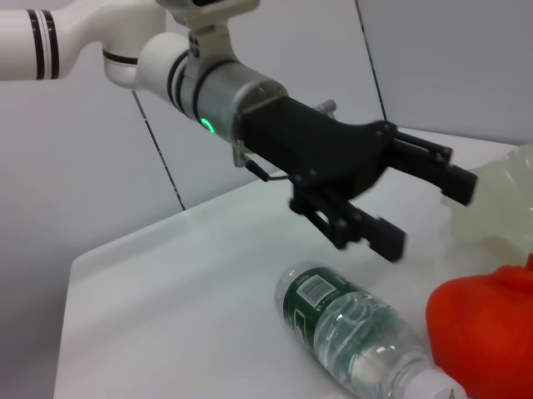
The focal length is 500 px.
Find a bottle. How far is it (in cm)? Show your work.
Position in the image: (354, 332)
Edge pixels: (331, 373), (398, 316)
Size in pixels = √((398 − 331)² + (373 − 316)²) = 88 px
Actual size ≈ 5.7 cm
Distance from the camera = focal length × actual size / size in pixels = 500 × 5.7 / 88 = 32.4 cm
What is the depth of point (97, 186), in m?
0.807
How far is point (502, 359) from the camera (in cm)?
27.7
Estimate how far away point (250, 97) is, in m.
0.354
